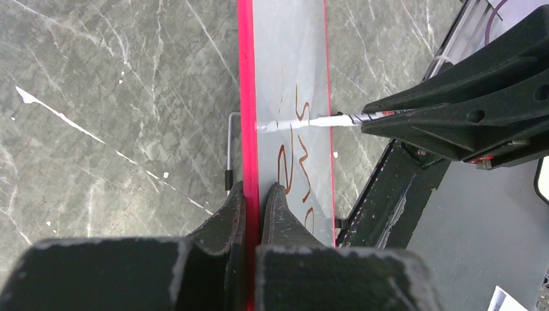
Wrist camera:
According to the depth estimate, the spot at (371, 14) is 0.466 m from the camera.
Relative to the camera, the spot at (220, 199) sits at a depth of 0.361 m.
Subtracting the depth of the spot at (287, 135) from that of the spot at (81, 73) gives 0.140 m.
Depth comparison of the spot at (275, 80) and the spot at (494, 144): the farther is the spot at (494, 144).
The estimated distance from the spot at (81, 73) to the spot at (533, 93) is 0.394 m.
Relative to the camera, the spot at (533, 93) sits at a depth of 0.143 m.
